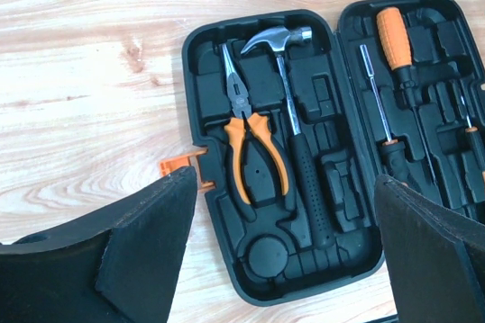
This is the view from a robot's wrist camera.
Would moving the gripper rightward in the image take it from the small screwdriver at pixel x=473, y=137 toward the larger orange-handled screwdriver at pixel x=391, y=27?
No.
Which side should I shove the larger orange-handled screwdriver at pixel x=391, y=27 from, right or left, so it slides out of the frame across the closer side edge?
Left.
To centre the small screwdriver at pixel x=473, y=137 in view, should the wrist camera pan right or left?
Right.
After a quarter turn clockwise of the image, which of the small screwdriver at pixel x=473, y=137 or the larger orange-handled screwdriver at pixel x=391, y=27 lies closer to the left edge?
The small screwdriver.
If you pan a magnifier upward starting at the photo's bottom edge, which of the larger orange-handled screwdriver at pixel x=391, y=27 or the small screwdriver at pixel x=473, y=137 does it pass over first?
The small screwdriver.
